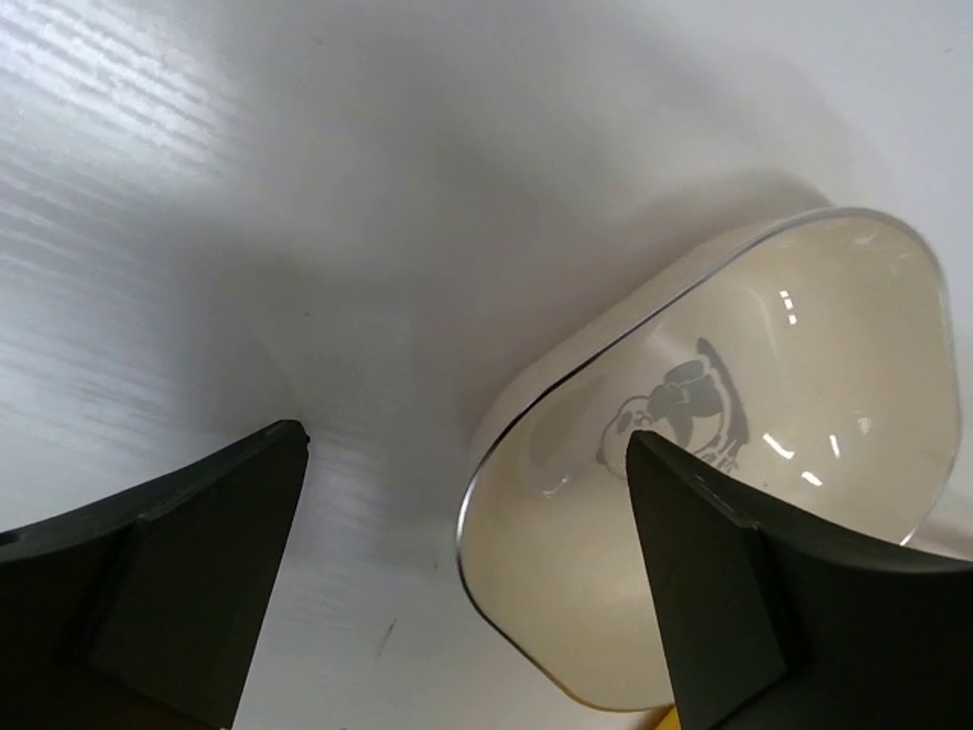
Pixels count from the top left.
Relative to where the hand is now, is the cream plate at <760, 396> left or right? right
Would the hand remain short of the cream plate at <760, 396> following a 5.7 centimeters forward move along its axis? nope
